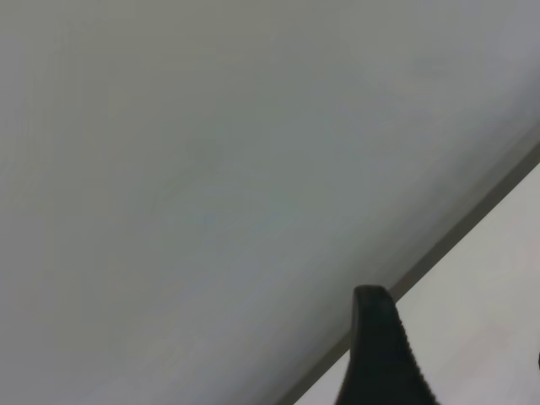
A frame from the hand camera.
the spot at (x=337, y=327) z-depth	65.8 centimetres
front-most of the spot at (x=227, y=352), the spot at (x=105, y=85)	the spot at (x=105, y=85)
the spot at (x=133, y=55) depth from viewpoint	40.9 centimetres
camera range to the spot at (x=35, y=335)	48.0 centimetres
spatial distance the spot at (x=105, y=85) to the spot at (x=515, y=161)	52.5 centimetres
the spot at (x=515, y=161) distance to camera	68.1 centimetres
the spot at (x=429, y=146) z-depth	60.8 centimetres
